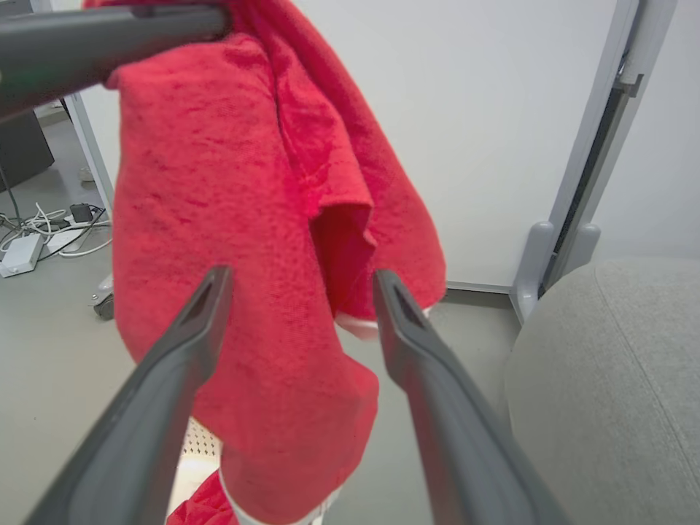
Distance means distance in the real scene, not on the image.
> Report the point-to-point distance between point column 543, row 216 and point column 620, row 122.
about 7.5 inches
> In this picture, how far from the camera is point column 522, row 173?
about 26.6 inches
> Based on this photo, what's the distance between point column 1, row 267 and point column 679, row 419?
about 57.4 inches
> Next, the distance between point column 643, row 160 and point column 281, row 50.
about 29.5 inches
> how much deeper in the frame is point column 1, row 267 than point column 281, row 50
about 32.9 inches
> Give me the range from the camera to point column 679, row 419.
about 10.8 inches
